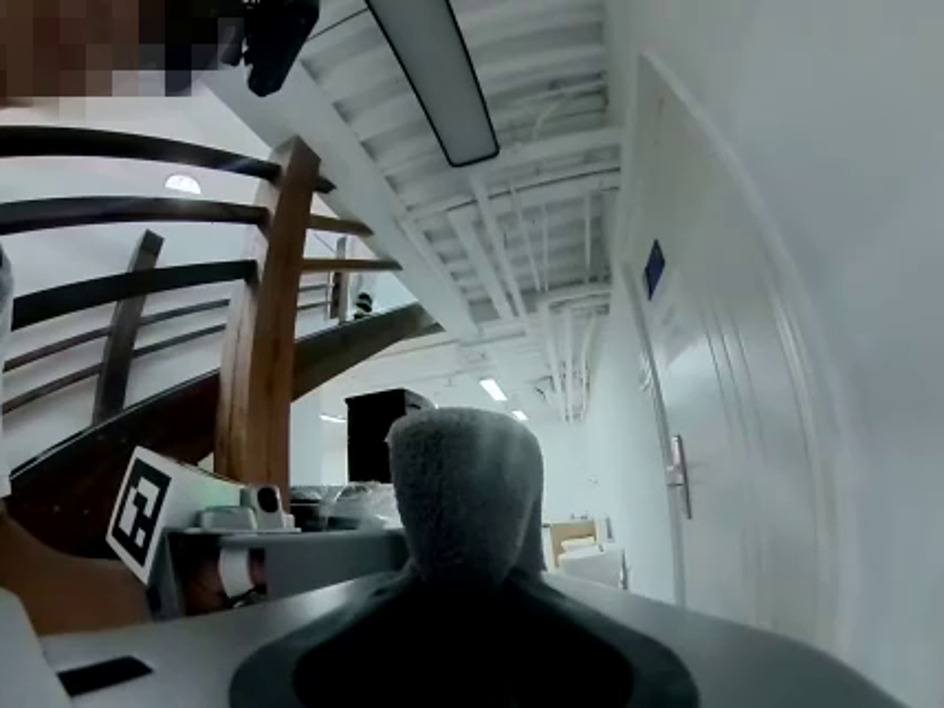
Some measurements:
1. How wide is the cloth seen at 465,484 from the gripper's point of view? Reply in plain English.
The real-world width of the cloth seen at 465,484 is close to 4.4cm.
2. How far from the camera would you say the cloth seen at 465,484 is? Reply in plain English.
The depth of the cloth seen at 465,484 is 8.9cm.
